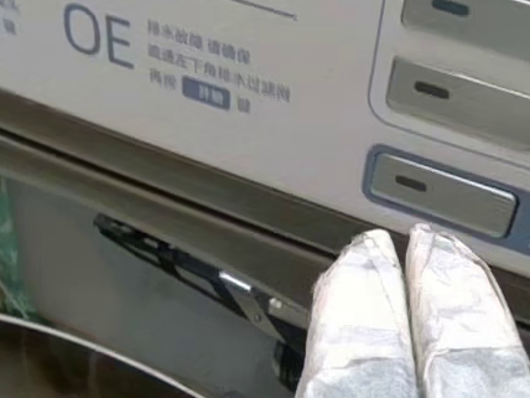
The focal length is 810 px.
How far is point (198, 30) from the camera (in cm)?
15.6
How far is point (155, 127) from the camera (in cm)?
17.4
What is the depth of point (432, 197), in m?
0.158
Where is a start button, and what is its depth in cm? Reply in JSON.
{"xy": [443, 197], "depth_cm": 15.7}
